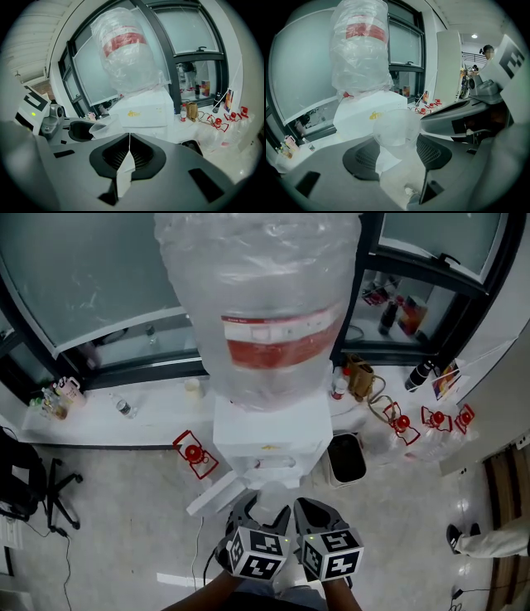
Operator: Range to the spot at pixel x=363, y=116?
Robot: 0.185 meters.
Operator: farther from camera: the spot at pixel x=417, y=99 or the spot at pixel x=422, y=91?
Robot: The spot at pixel x=422, y=91.
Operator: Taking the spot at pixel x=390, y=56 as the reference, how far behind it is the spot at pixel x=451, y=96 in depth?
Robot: 0.216 meters.
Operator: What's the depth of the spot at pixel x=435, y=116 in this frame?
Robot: 0.079 meters.
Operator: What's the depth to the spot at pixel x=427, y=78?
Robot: 1.200 meters.
